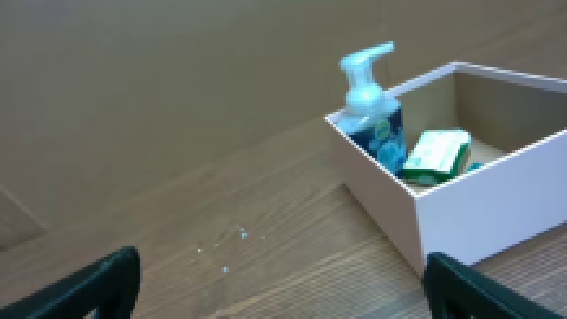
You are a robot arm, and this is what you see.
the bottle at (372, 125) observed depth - 32 centimetres
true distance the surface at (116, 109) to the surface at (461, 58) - 71 centimetres
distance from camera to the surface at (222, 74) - 55 centimetres
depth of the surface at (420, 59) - 64 centimetres
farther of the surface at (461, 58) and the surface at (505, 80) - The surface at (461, 58)
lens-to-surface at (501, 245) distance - 24 centimetres
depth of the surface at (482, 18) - 64 centimetres
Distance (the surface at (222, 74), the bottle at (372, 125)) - 34 centimetres
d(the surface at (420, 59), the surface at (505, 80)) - 37 centimetres
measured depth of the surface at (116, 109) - 53 centimetres
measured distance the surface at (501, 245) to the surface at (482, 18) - 61 centimetres
